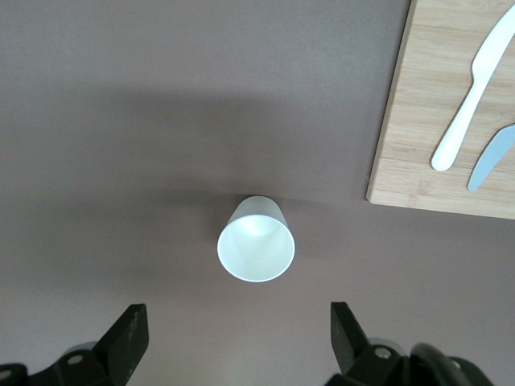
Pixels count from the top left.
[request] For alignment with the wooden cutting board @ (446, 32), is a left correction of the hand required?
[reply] No.
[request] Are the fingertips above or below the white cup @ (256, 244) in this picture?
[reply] Below.
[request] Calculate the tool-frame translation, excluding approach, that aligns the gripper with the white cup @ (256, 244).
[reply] Right by 0.9 cm, down by 2.5 cm.
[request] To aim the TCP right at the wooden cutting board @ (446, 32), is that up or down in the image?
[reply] up
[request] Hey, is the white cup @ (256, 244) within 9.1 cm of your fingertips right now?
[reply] No.
